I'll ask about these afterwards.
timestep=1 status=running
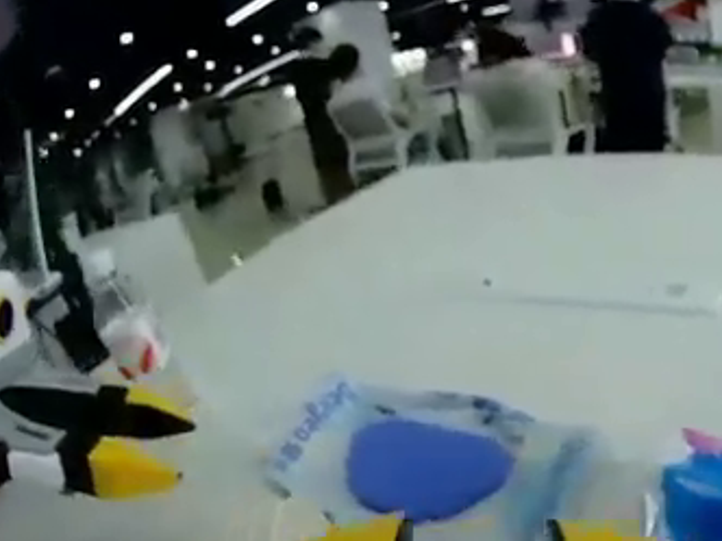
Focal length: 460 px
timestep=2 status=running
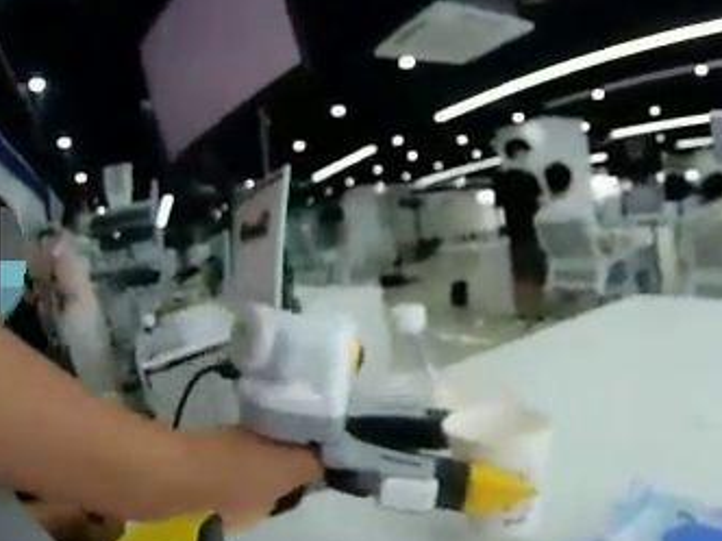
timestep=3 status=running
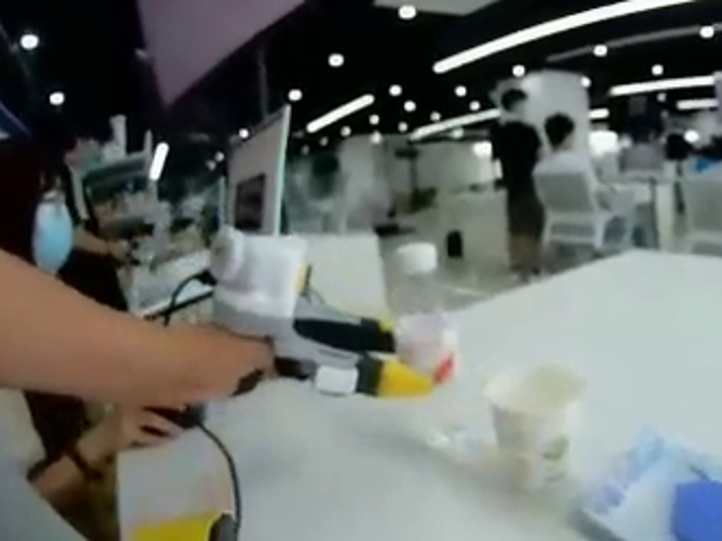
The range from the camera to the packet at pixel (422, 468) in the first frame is 0.254 m.
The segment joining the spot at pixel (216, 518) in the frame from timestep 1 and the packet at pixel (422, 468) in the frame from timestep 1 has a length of 0.155 m.
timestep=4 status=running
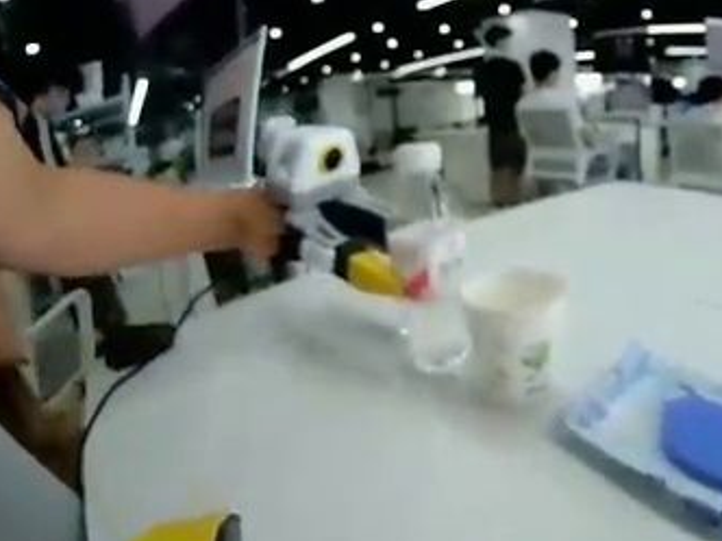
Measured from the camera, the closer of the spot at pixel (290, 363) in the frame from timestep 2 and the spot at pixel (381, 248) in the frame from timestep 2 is the spot at pixel (290, 363) in the frame from timestep 2.
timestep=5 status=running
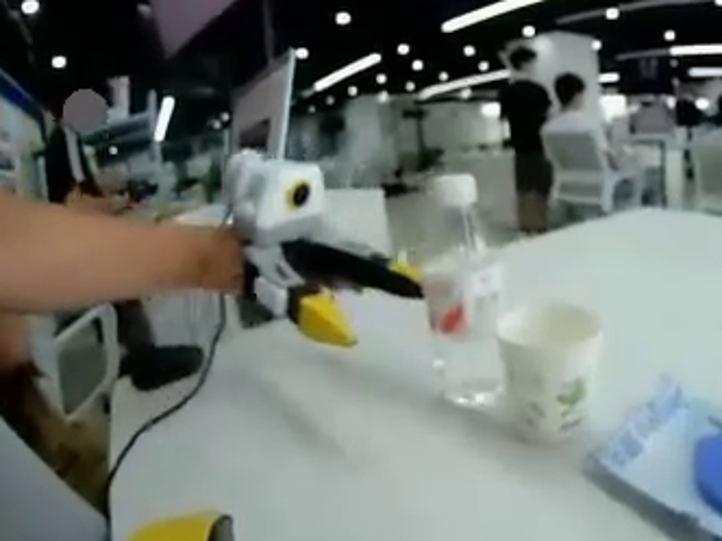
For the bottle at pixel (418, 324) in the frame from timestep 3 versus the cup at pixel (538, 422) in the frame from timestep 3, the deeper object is the bottle.
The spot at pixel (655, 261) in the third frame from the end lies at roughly 0.907 m from the camera.
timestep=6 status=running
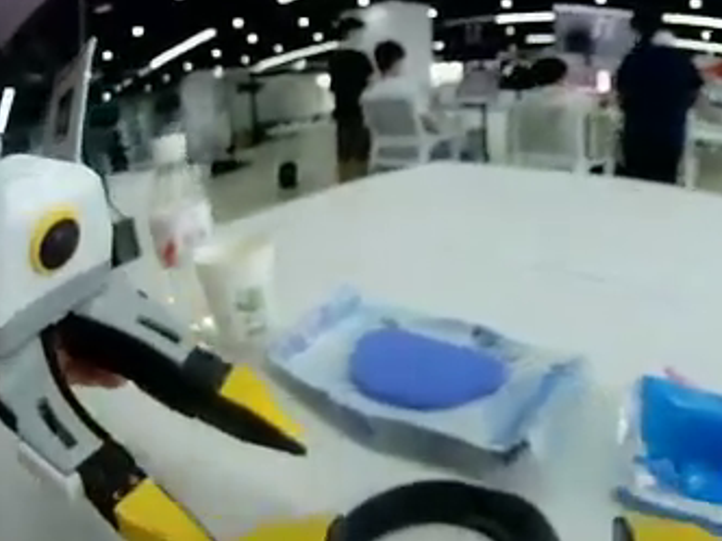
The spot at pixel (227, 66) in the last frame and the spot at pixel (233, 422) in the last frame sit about 5.586 m from each other.
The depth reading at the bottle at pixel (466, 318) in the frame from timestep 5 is 0.322 m.
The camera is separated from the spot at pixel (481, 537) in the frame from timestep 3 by 0.260 m.
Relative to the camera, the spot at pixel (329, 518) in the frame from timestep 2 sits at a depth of 0.382 m.
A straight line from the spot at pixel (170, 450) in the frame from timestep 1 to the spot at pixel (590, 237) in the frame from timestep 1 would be 0.502 m long.
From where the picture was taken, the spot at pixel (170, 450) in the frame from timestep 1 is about 0.372 m away.
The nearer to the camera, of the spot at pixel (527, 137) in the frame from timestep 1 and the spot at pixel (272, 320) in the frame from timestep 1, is the spot at pixel (272, 320) in the frame from timestep 1.
